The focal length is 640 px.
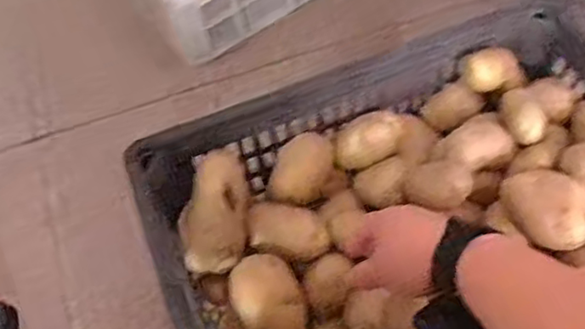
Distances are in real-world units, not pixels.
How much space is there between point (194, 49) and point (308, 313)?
546 millimetres

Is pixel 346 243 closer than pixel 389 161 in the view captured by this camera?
Yes

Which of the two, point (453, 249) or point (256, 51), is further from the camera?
point (256, 51)

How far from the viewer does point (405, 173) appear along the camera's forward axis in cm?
66.4

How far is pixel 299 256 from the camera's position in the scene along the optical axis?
0.63m

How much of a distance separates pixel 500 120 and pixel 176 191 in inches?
13.35

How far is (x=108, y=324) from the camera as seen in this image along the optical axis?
842 millimetres

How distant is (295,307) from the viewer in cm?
62.0

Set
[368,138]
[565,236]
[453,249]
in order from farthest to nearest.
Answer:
[368,138] > [565,236] > [453,249]

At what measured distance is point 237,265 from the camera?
0.63 m

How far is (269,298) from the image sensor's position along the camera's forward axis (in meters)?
0.61

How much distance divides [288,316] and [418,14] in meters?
0.78

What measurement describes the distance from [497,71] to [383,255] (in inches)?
9.12

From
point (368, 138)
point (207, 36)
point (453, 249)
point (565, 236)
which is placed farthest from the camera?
point (207, 36)

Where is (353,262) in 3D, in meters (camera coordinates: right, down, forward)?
(0.060, 0.097, 0.630)

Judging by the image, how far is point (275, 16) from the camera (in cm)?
108.5

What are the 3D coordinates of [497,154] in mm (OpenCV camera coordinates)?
(207, -10, 640)

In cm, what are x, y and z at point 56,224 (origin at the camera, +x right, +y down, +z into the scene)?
(-35.1, 8.9, 95.0)

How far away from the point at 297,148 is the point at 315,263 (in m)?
0.13

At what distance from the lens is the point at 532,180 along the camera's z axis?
59.0 centimetres

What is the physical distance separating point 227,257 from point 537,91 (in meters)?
0.38

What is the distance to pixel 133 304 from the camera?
867mm

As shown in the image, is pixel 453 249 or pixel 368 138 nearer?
pixel 453 249
